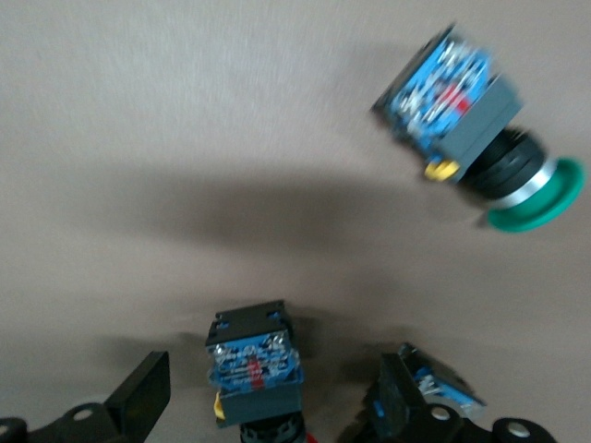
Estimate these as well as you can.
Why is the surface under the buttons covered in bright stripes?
It isn't striped; the surface is a plain greyish colour with soft shadows on it.
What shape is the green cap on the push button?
Round, like a flattened mushroom
how far away is pixel 9,163 from the camera in this shot
(Unit: mm)
141 millimeters
Work out how far pixel 567,70 is from the camera's viewpoint. (Unit: mm)
151 millimeters
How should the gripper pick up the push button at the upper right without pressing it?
Grip it by the sides of its body and avoid pushing on the cap.
How far into the scene is the red button located at 254,375, counting from the camera in mm?
145 millimeters
